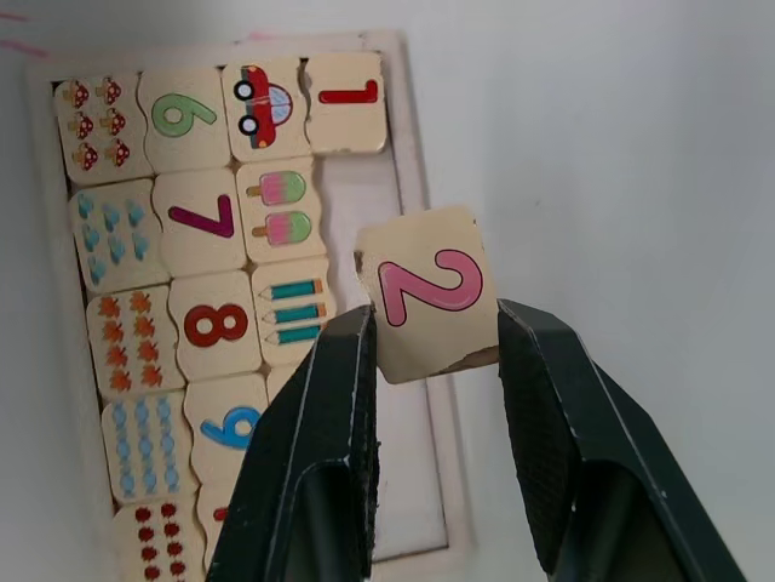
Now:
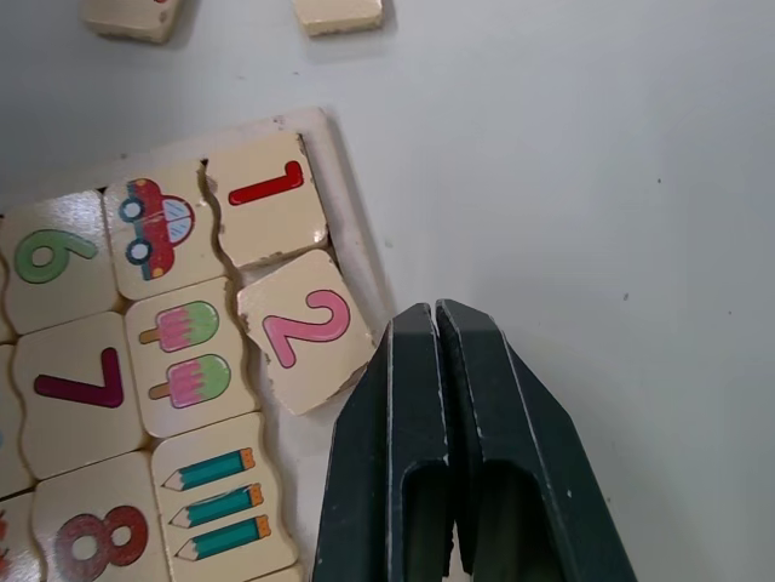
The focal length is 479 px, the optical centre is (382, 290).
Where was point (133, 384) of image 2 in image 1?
[241, 224]
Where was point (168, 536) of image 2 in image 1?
[261, 327]
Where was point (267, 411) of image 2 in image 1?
[332, 257]
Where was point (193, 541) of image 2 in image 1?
[277, 332]
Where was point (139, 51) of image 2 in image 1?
out of view
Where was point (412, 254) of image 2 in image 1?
[447, 163]
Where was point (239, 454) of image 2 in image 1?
[312, 282]
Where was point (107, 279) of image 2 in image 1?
[223, 142]
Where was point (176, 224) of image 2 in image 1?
[278, 109]
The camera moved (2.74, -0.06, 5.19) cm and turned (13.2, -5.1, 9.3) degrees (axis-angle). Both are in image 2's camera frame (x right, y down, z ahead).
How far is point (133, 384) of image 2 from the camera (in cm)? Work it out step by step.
Same point in image 1: (241, 224)
Lens distortion: small
Corrected for the turn = (241, 224) rotated by (-13.2, 5.1, -9.3) degrees = (287, 354)
Parallax in x = 287 - 133 = 154 px
Pixels from centre = 287 - 382 = -95 px
Depth = (focal length * move right - pixels from centre * move ahead) / parallax = (479 * 2.74 - (-95) * 5.19) / 154 = (1312.46 - (-493.05)) / 154 = 1805.51 / 154 = 11.7 cm
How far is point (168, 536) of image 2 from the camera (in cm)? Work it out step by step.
Same point in image 1: (261, 327)
Lens distortion: small
Corrected for the turn = (261, 327) rotated by (-13.2, 5.1, -9.3) degrees = (318, 457)
Parallax in x = 318 - 168 = 150 px
Pixels from centre = 318 - 382 = -64 px
Depth = (focal length * move right - pixels from centre * move ahead) / parallax = (479 * 2.74 - (-64) * 5.19) / 150 = (1312.46 - (-332.16)) / 150 = 1644.62 / 150 = 11.0 cm
